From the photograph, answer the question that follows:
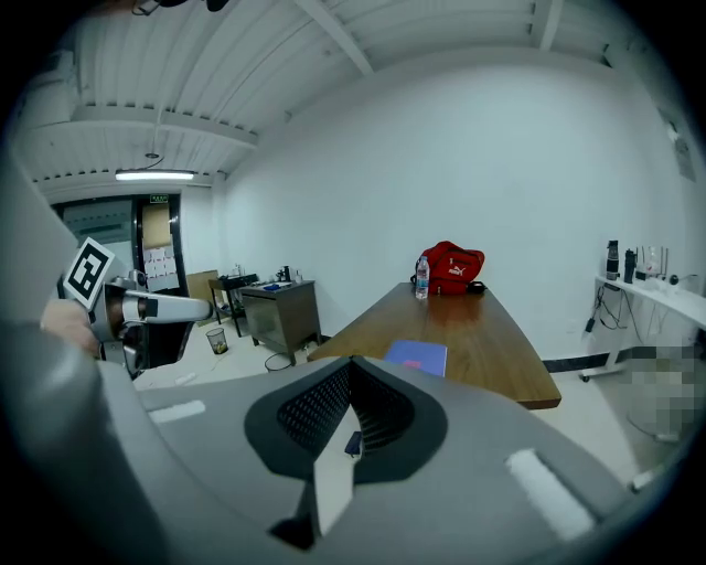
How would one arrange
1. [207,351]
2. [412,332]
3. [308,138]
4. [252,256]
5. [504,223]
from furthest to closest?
[252,256], [207,351], [308,138], [504,223], [412,332]

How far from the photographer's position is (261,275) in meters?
2.114

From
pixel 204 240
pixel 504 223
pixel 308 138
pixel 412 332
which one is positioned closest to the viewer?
pixel 412 332

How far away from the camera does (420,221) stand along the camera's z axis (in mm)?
1070

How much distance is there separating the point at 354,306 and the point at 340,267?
0.368 meters

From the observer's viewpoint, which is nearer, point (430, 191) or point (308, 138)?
point (430, 191)

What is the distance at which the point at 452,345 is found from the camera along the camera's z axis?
1.311 feet

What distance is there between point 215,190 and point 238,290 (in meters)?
1.987

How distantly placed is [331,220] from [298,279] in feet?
2.188

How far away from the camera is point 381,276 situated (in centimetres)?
129.8

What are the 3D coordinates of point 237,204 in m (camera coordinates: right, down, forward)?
(-1.865, -1.175, 2.219)

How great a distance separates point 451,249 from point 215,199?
367.6 cm

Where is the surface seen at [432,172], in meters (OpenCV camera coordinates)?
(0.528, -0.713, 0.956)

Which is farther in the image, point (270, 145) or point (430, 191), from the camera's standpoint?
point (270, 145)

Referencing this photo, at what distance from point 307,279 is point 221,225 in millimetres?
2304

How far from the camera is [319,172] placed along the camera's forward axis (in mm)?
1392

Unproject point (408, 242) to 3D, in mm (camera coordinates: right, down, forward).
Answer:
(384, -257, 1140)

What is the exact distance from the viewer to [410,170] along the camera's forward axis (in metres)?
1.023

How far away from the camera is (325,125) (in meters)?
1.259

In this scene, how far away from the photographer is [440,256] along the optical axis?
90.4 cm

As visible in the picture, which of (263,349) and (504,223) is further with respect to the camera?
(263,349)

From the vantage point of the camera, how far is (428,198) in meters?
1.009

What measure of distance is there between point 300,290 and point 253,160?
82.65 inches
